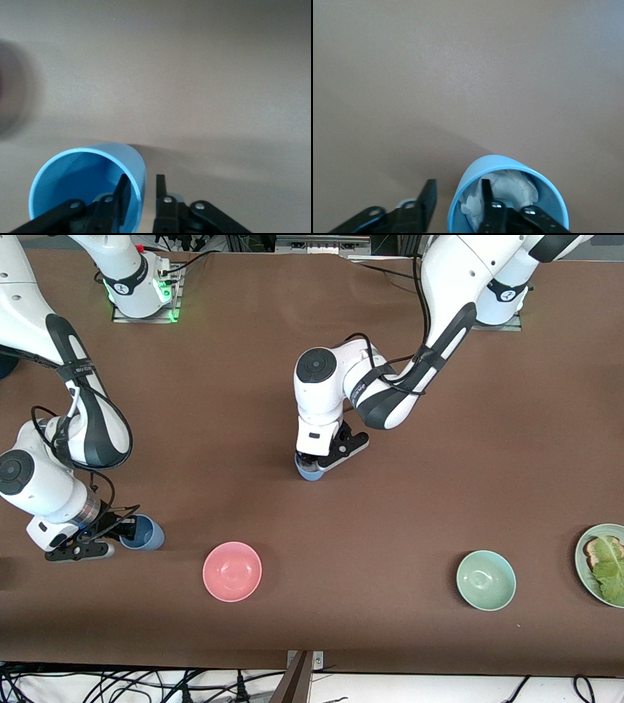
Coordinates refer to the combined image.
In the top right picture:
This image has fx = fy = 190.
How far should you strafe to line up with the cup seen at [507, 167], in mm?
Right 40 millimetres
